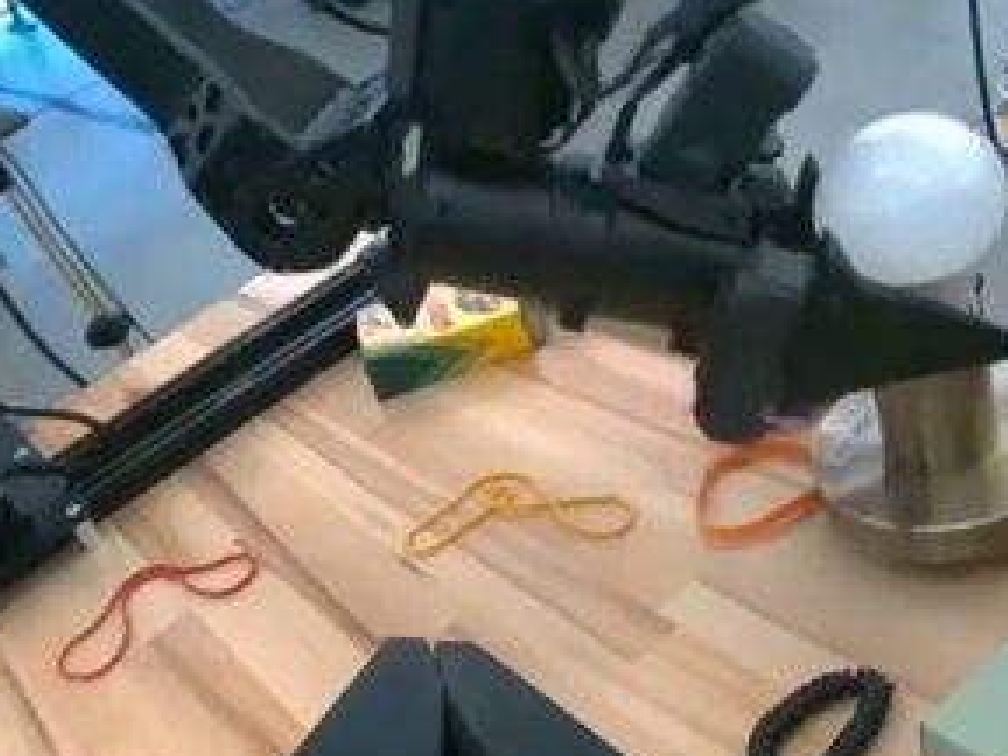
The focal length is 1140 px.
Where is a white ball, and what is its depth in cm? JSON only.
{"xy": [908, 190], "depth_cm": 35.4}
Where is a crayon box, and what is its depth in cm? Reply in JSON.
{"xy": [453, 334], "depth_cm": 66.1}
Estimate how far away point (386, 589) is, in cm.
54.4
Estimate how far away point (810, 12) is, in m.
3.118
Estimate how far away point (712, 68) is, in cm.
37.1
